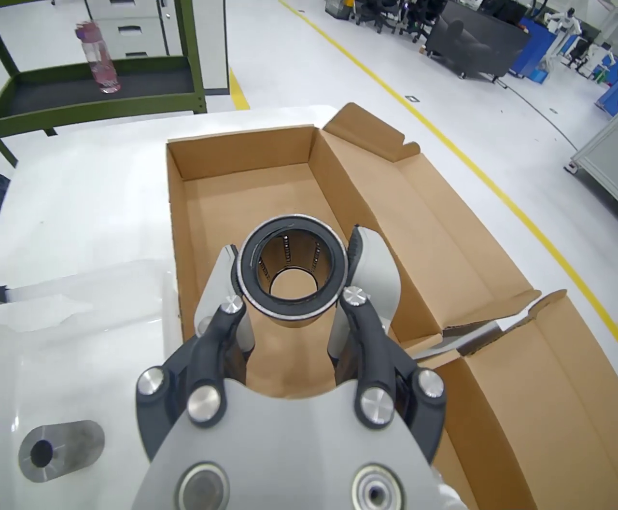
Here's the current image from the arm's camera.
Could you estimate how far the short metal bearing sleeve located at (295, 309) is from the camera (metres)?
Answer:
Judging by eye, the short metal bearing sleeve located at (295, 309) is 0.10 m from the camera.
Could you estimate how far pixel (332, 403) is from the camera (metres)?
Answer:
Judging by eye, pixel (332, 403) is 0.06 m from the camera.
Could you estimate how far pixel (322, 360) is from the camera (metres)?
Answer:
Judging by eye, pixel (322, 360) is 0.24 m from the camera.
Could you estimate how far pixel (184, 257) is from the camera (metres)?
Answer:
Judging by eye, pixel (184, 257) is 0.24 m from the camera.
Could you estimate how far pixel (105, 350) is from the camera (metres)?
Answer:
Judging by eye, pixel (105, 350) is 0.23 m from the camera.
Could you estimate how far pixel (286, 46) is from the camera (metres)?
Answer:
Judging by eye, pixel (286, 46) is 2.19 m from the camera.
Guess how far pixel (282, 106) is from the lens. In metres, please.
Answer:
The camera sees pixel (282, 106) at a depth of 1.58 m.
